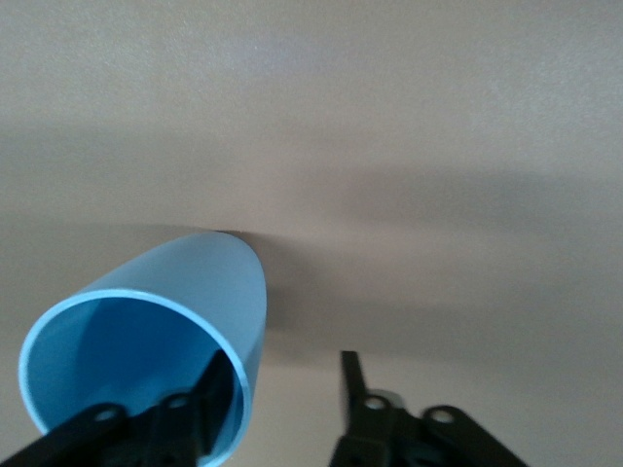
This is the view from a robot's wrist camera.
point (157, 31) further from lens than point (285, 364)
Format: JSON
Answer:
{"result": false}
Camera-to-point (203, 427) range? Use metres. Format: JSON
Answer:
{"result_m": 0.119}
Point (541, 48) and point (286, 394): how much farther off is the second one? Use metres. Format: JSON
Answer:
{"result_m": 0.066}
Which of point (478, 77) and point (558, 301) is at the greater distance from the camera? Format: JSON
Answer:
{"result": "point (558, 301)"}
